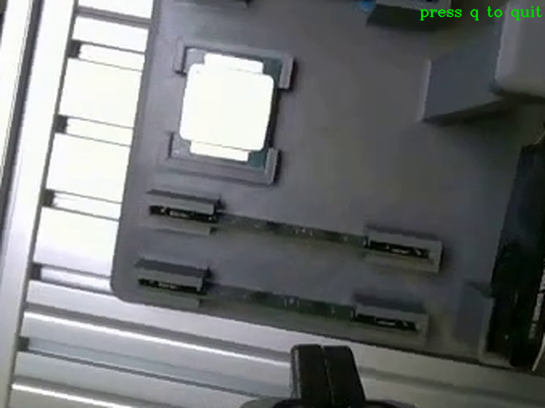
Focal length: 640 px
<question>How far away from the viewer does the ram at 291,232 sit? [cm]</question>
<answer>32.2</answer>
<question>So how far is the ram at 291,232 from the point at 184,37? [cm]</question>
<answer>11.0</answer>
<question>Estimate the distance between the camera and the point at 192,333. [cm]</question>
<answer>33.8</answer>
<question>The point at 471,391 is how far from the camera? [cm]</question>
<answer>33.9</answer>
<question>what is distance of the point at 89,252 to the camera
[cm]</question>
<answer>33.6</answer>
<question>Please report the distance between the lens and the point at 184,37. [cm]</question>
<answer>30.7</answer>
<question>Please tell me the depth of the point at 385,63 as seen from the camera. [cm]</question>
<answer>31.6</answer>
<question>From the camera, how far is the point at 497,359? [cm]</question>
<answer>28.3</answer>
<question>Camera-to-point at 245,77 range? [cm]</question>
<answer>30.5</answer>
